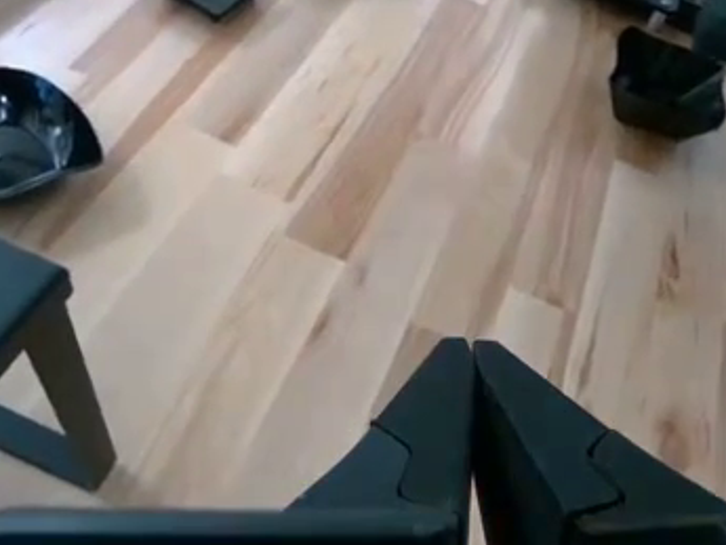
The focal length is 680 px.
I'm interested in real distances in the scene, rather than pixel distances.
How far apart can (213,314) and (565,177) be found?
0.25 metres

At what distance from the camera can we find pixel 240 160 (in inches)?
16.03

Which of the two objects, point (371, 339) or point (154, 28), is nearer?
point (371, 339)

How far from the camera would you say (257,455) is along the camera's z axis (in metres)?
0.31

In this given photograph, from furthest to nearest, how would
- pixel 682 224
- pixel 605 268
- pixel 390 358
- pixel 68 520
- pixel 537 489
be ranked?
pixel 682 224, pixel 605 268, pixel 390 358, pixel 537 489, pixel 68 520

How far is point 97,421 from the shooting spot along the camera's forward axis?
0.823ft

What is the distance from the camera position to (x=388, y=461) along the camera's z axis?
0.218 feet

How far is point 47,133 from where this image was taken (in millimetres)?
380

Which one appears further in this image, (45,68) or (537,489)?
(45,68)

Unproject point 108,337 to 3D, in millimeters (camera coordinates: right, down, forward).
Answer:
(-119, 31, 332)

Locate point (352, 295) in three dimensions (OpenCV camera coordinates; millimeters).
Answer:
(-5, 12, 368)

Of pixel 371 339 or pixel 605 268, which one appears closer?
pixel 371 339

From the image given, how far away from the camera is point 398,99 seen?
0.46 m

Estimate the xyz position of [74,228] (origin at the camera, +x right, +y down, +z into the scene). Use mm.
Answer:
(-147, -23, 362)

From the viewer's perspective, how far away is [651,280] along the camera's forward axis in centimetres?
41.1

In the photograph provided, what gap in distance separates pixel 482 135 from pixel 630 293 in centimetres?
14.4

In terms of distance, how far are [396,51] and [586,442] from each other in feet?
1.50

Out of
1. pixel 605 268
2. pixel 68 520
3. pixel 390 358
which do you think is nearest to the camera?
pixel 68 520

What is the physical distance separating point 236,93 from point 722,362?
1.113 feet

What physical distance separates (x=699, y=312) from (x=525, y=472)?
382mm

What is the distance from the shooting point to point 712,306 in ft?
1.34

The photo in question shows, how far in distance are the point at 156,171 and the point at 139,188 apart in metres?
0.01

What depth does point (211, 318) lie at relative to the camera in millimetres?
346
